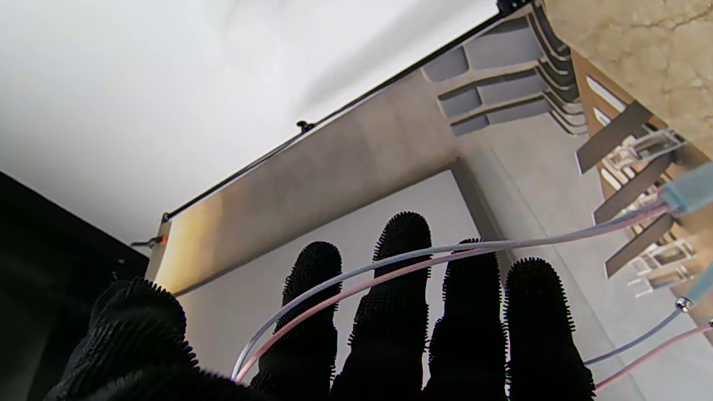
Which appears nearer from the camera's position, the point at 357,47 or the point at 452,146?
the point at 452,146

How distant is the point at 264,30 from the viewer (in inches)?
60.88

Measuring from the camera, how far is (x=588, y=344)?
46.1cm

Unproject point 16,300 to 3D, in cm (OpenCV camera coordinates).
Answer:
(-156.8, 46.0, 185.1)

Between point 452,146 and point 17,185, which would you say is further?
point 17,185

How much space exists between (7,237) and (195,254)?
1.530 m

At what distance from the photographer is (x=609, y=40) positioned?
589 mm

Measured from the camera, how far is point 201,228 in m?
1.123

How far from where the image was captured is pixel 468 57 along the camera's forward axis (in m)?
0.905

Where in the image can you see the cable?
(352, 273)

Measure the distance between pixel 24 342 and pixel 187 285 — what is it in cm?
140.2

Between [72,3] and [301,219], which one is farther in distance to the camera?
[72,3]

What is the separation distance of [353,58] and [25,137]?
4.944 feet

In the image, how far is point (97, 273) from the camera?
223.2 centimetres

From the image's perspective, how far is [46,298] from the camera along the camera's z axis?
77.23 inches

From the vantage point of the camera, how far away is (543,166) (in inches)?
26.34

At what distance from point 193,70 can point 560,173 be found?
148.4 centimetres

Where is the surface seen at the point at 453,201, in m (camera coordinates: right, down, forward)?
(0.178, 0.002, 0.717)
